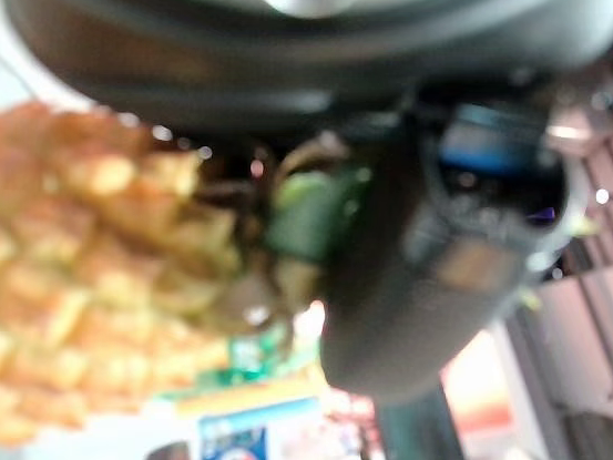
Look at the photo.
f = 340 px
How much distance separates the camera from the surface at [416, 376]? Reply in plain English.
Somewhere near 69 mm.
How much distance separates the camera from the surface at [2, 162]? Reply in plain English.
Somewhere near 82 mm.
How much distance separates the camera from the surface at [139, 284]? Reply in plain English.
Somewhere near 83 mm.
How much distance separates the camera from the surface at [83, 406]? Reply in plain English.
Somewhere near 87 mm.
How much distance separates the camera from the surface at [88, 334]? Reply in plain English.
Somewhere near 85 mm.
